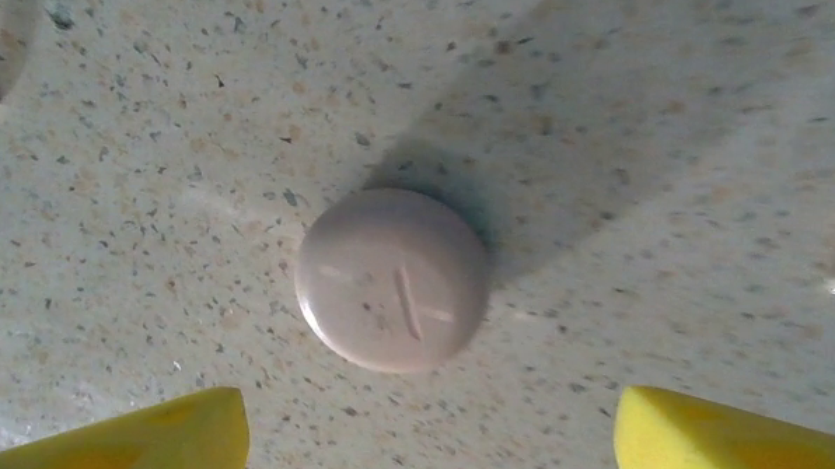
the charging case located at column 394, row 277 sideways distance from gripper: 0.8 cm left
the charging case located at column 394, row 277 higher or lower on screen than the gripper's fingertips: higher
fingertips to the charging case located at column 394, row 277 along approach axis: 4.0 cm
